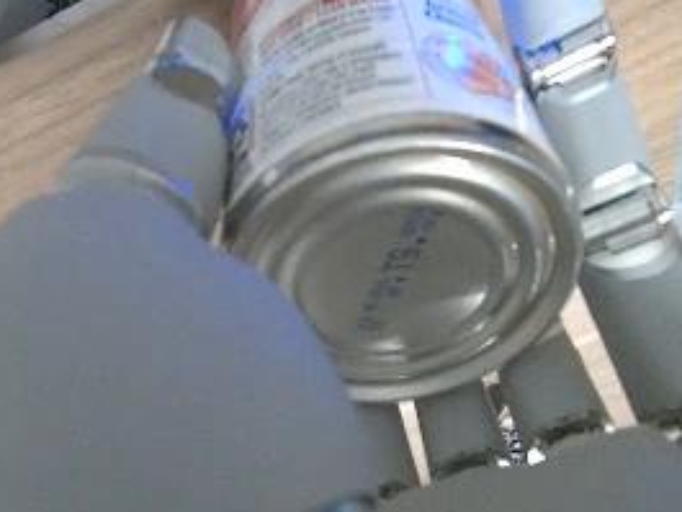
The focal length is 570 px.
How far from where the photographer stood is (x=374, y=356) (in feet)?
0.373

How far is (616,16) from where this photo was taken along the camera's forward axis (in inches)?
7.90

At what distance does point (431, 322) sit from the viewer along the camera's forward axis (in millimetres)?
109

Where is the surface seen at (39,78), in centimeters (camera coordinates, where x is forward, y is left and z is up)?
(17.2, 9.0, 4.8)

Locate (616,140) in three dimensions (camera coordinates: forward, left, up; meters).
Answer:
(0.111, -0.051, 0.019)

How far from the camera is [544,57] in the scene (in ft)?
0.373

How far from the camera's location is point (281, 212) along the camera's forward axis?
9.0cm

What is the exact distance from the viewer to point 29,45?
0.556 feet

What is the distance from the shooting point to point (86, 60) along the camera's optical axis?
0.565 ft

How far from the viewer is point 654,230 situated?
10.7cm

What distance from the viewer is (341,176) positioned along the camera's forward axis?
88 millimetres

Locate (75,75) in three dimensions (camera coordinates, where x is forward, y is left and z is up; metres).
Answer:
(0.174, 0.080, 0.049)
